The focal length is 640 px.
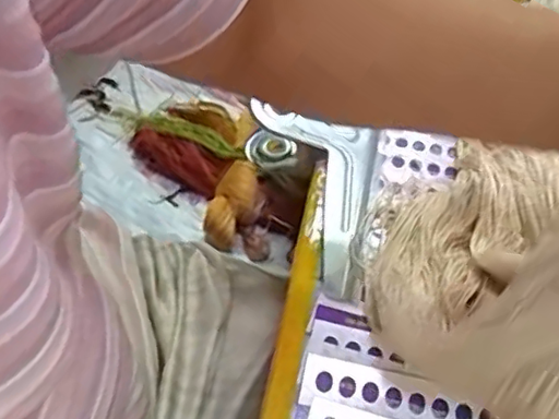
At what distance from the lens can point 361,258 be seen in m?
0.416

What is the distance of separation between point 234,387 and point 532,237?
0.816 feet

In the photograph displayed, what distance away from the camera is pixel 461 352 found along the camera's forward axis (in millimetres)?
348

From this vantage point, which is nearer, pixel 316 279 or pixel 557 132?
pixel 557 132

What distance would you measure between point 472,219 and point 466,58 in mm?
115

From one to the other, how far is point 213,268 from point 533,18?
32.1 centimetres

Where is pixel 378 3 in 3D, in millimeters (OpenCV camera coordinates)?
(53, -111, 344)

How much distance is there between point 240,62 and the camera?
37.6 cm

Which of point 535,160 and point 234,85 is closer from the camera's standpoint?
point 234,85

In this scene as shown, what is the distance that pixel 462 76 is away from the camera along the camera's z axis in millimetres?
342

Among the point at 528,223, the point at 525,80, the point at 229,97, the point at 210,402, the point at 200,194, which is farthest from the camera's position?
the point at 229,97

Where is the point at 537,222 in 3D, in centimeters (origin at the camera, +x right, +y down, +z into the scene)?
(16.3, 0.8, 40.3)

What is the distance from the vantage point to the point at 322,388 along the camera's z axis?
366 millimetres

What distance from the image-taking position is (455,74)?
0.344 meters

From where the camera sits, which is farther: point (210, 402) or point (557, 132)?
point (210, 402)

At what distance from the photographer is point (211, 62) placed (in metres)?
0.379

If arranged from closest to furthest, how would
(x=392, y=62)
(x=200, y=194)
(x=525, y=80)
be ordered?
(x=525, y=80) → (x=392, y=62) → (x=200, y=194)

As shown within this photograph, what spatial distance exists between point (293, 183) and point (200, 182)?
17.9 centimetres

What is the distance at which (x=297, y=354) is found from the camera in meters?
0.384

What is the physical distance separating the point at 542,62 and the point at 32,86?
0.236 metres

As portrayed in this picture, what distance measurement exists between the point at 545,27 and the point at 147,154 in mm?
1024

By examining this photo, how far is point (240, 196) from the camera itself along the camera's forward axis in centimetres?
113.7

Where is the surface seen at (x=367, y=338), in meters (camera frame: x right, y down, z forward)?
(0.053, 0.078, 0.388)
